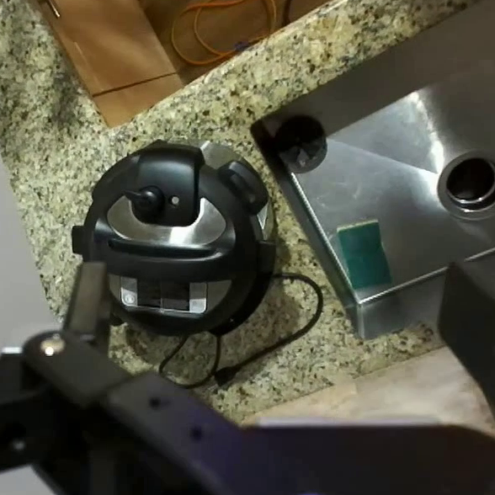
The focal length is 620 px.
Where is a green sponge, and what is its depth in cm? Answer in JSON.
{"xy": [360, 250], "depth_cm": 108.5}
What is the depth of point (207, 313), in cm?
75.5
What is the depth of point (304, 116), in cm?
104.0
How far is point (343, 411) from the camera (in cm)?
94.3
